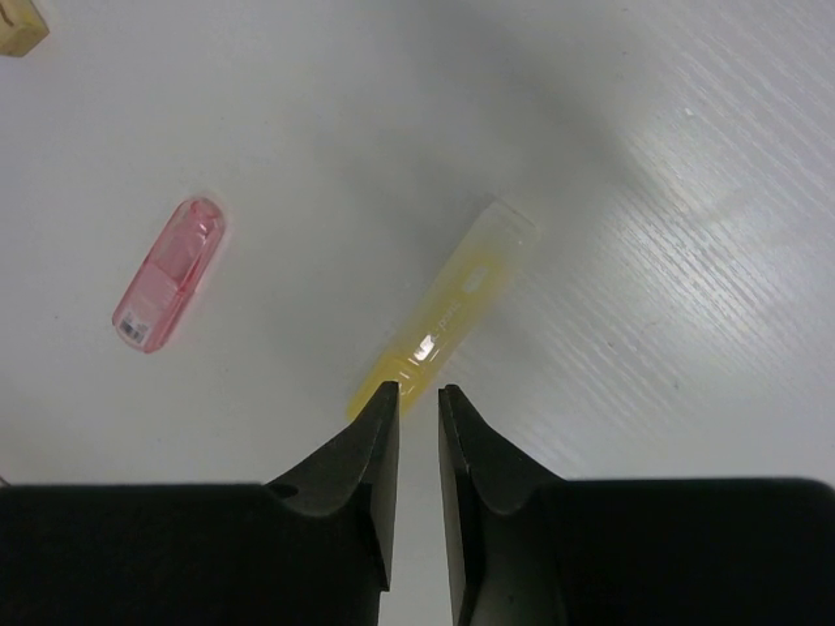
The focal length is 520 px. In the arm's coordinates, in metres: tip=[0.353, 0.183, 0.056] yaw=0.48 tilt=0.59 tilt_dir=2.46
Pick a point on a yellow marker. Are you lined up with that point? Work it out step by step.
Yellow marker: pixel (485, 260)
Spot straight below the gripper: (460, 322)
Gap right in the picture ≈ 0.009 m
Gap up in the picture ≈ 0.026 m
Picture right, in the arm's axes = (cos(yaw), sin(yaw)) = (cos(0.48), sin(0.48)) = (0.887, 0.462)
Picture up, in the arm's axes = (-sin(yaw), cos(yaw)) = (-0.462, 0.887)
Move = gap right · picture right + gap up · picture up = 0.009 · (0.887, 0.462) + 0.026 · (-0.462, 0.887) = (-0.004, 0.027) m
New position = tip + move = (0.353, 0.183) + (-0.004, 0.027) = (0.349, 0.210) m
Distance to move = √((-0.004)² + 0.027²) = 0.027 m
Lined up (within 0.02 m)? 0.027 ≥ 0.02, so no
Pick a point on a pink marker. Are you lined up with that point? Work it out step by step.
Pink marker: pixel (163, 286)
Spot straight below the gripper: (460, 322)
Gap right in the picture ≈ -0.139 m
Gap up in the picture ≈ 0.008 m
Picture right, in the arm's axes = (cos(yaw), sin(yaw)) = (cos(0.48), sin(0.48)) = (0.887, 0.462)
Picture up, in the arm's axes = (-sin(yaw), cos(yaw)) = (-0.462, 0.887)
Move = gap right · picture right + gap up · picture up = -0.139 · (0.887, 0.462) + 0.008 · (-0.462, 0.887) = (-0.127, -0.057) m
New position = tip + move = (0.353, 0.183) + (-0.127, -0.057) = (0.226, 0.126) m
Distance to move = √((-0.127)² + (-0.057)²) = 0.139 m
Lined up (within 0.02 m)? 0.139 ≥ 0.02, so no
